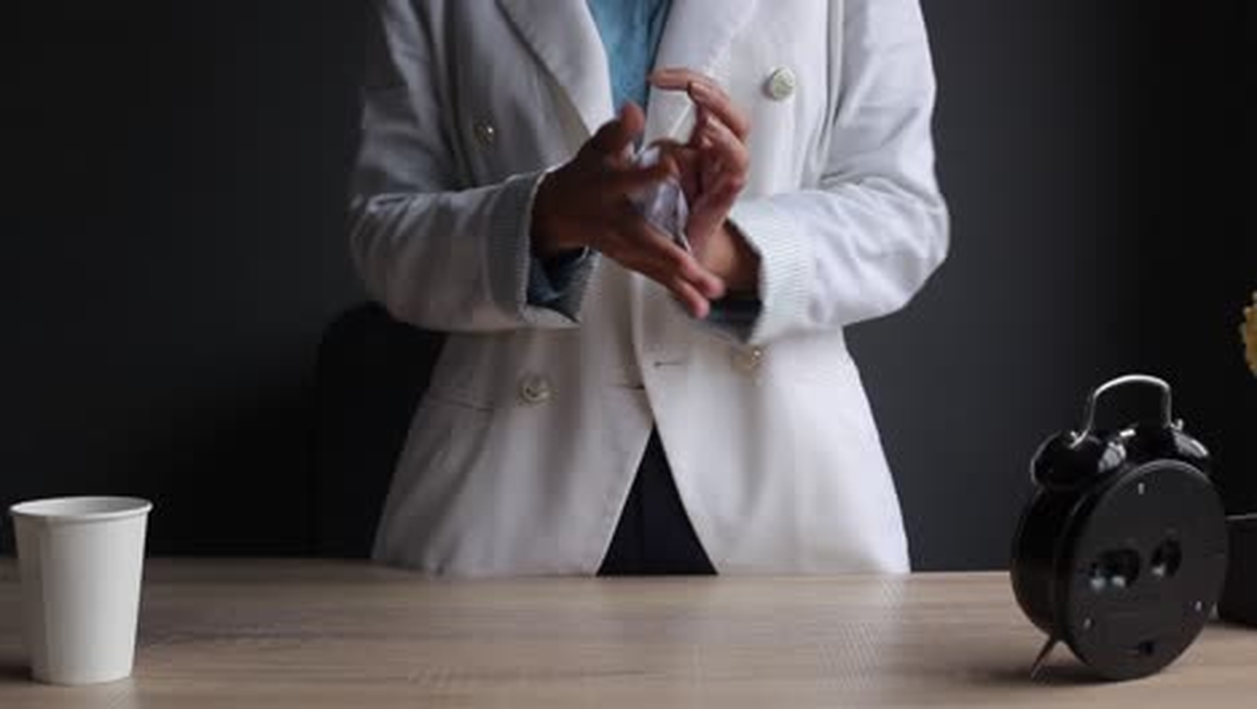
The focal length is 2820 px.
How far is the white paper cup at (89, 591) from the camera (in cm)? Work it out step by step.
Edge pixels: (80, 496), (80, 685)
Real size ≈ 9.2 cm
Size in the image = 685 - 496 = 189 px
Distance = focal length * real size / size in the image = 2820 * 9.2 / 189 = 137.3 cm
